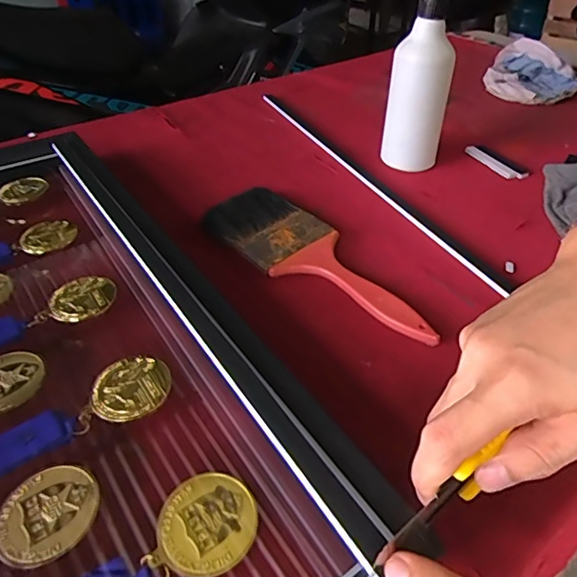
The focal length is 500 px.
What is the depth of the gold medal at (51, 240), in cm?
45.5
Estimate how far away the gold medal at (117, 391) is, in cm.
32.0
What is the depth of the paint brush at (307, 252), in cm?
45.6
